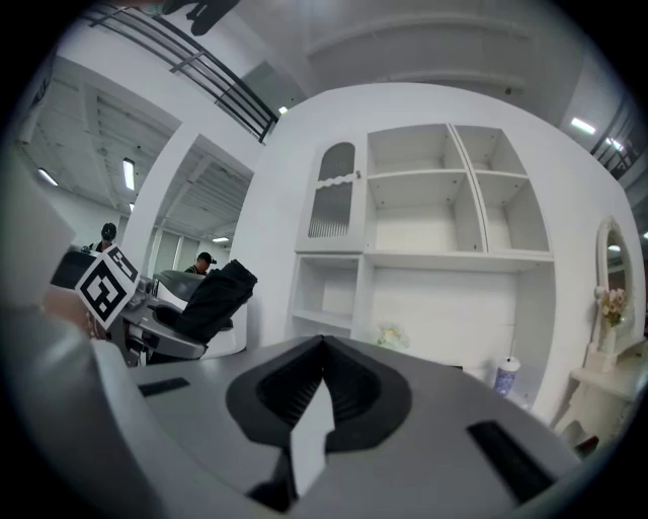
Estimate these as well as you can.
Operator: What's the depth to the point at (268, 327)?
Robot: Approx. 0.98 meters.
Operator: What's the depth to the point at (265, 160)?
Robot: Approx. 1.58 meters.
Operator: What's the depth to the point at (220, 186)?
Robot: Approx. 2.24 meters.
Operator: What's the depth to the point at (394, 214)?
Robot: Approx. 0.74 meters.
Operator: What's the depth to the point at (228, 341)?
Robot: Approx. 0.72 meters.
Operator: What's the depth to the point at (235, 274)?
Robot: Approx. 0.20 meters.
